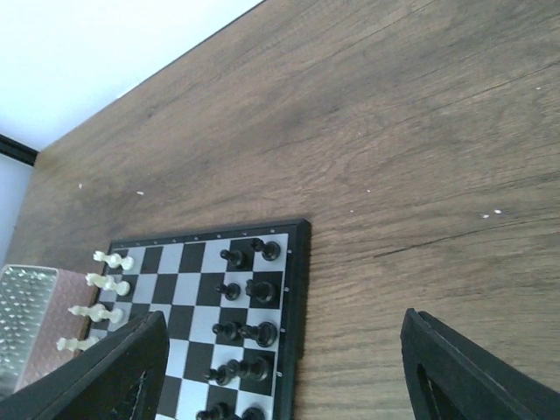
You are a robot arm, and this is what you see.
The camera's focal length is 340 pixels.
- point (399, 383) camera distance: 22.6 centimetres
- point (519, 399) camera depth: 5.3 centimetres
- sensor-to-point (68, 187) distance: 60.8 centimetres
